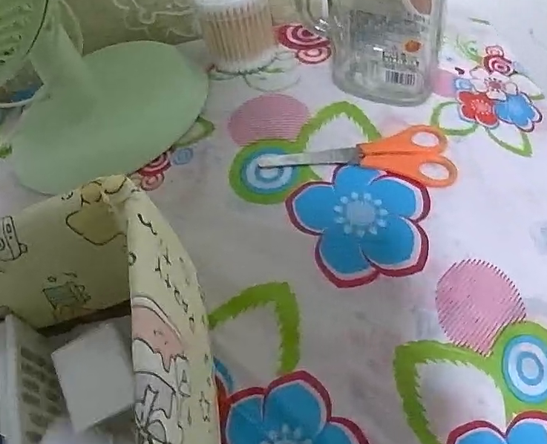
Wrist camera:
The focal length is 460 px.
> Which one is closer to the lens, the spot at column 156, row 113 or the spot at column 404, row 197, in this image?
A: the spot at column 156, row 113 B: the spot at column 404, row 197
B
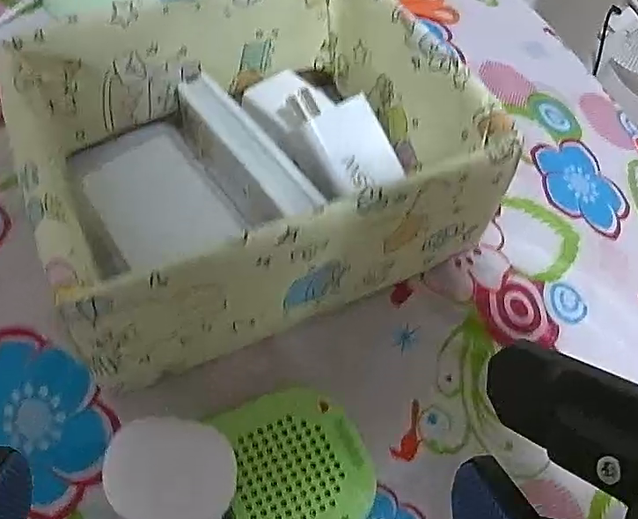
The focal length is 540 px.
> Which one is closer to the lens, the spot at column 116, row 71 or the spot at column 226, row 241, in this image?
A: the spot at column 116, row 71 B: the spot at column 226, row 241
B
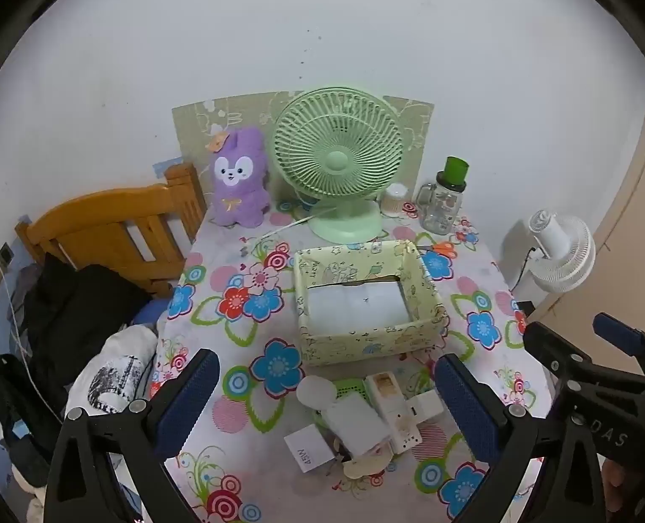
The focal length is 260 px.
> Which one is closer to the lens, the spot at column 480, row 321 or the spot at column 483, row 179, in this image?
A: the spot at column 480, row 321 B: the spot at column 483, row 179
A
